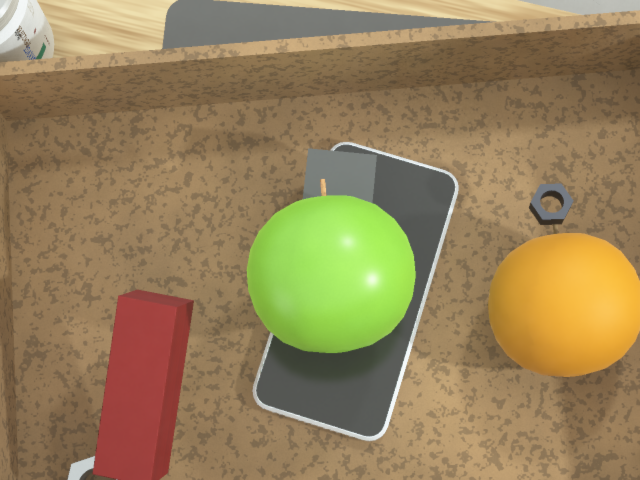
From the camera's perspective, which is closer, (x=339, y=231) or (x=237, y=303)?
(x=339, y=231)

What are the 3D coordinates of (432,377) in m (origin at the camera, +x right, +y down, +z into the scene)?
(0.061, 0.074, 0.727)

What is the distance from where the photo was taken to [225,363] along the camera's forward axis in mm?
729

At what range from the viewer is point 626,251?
74.2cm

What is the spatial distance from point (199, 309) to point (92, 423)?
0.275 feet

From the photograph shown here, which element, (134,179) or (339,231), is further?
(134,179)

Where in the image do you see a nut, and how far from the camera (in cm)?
(553, 192), 70.1 cm

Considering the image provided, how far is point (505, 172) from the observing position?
75.2 centimetres

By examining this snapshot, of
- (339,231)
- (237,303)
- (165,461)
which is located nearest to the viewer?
(339,231)

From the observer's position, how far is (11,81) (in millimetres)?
700

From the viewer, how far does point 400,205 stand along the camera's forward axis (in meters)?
0.740

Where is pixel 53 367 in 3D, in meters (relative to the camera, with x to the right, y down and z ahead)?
(-0.145, 0.069, 0.729)

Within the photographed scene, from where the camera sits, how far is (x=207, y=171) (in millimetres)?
753

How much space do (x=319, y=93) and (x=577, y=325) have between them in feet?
0.673

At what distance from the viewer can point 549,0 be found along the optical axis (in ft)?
5.679

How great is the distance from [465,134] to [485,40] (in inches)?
2.85

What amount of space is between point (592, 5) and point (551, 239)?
1118mm

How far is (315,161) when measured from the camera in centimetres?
70.7
